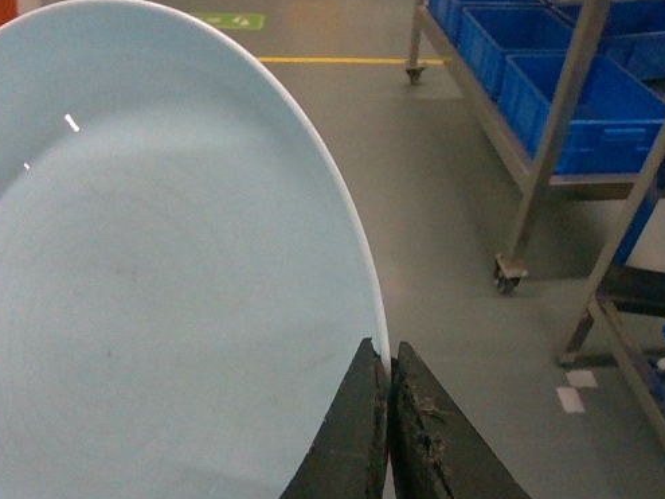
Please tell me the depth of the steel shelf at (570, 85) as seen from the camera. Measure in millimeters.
1169 millimeters
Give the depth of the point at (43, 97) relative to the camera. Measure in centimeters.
15.0 centimeters
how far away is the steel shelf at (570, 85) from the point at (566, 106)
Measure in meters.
0.052 meters
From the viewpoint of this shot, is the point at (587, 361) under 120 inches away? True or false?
true
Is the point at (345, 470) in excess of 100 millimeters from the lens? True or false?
false
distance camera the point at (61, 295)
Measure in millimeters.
150 millimeters
